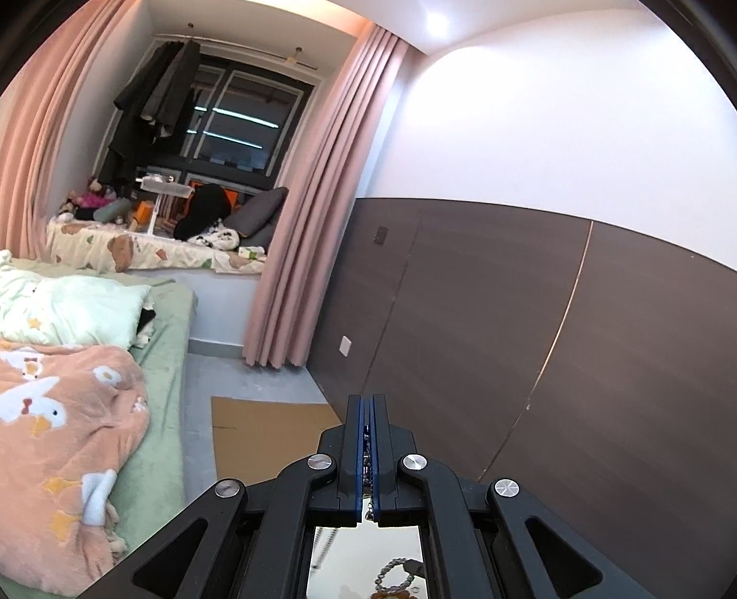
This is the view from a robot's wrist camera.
Does the camera see the surface at (355, 233) from a shorter distance than the bed? True or false? Answer: false
What is the Euclidean distance between the surface at (538, 251) and the surface at (413, 228), in centimeters? Answer: The real-world distance between the surface at (538, 251) and the surface at (413, 228) is approximately 63.8 cm.
